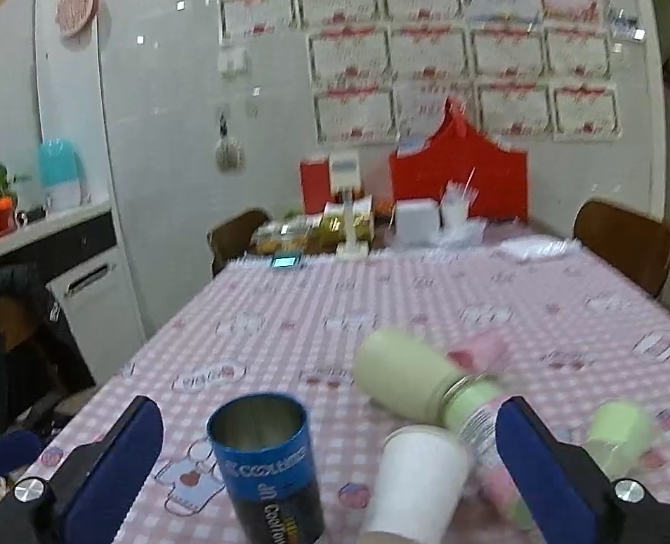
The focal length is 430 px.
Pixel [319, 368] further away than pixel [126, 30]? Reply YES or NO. NO
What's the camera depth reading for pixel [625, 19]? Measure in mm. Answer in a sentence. The camera sees pixel [625, 19] at a depth of 1129 mm.
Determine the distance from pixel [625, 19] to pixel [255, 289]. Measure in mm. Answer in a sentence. The vector from pixel [625, 19] to pixel [255, 289] has a length of 1594 mm.
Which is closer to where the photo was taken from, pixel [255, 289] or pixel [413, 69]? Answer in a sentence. For pixel [255, 289] versus pixel [413, 69], closer to the camera is pixel [255, 289].
